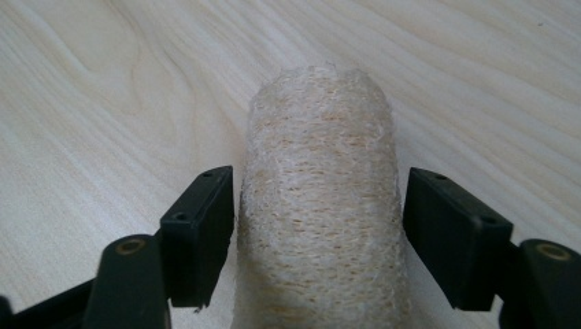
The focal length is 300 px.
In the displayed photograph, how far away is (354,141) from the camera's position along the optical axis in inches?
3.02

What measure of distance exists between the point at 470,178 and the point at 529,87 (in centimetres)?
5.2

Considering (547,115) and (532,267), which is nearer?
(532,267)

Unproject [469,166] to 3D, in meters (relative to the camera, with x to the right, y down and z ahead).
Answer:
(0.073, 0.001, 0.121)

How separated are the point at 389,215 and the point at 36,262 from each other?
13.4 centimetres

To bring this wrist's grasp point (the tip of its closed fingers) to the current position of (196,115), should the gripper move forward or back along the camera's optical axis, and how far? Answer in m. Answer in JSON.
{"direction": "forward", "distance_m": 0.018}

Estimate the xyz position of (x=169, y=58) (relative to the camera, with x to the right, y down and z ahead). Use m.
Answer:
(-0.056, -0.050, 0.139)

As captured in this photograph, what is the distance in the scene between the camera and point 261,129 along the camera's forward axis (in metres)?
0.09

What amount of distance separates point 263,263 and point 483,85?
0.407ft

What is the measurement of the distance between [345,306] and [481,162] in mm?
93

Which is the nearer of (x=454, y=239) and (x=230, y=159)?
(x=454, y=239)

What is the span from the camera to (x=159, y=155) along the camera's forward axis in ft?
0.41

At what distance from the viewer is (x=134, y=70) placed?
0.451 ft

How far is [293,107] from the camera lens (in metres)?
0.08

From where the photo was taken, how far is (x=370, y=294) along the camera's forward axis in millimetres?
66

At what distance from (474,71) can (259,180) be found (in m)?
0.12

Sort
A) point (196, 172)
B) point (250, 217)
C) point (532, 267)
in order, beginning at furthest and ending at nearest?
point (196, 172) → point (250, 217) → point (532, 267)

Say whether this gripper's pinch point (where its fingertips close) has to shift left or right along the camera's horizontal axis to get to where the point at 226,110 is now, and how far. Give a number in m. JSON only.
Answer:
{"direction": "left", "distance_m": 0.037}

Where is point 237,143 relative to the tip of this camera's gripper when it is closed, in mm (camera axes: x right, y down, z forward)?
(-31, -15, 14)

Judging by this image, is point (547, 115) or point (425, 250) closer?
point (425, 250)

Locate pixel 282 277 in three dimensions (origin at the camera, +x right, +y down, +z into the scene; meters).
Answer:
(-0.002, 0.026, 0.067)

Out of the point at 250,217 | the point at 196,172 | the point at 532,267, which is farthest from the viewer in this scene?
the point at 196,172

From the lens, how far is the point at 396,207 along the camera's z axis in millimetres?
77

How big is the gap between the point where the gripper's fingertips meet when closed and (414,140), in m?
0.05

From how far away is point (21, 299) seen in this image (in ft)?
0.37

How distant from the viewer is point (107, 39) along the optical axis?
0.468ft

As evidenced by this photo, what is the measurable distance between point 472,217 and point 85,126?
149 millimetres
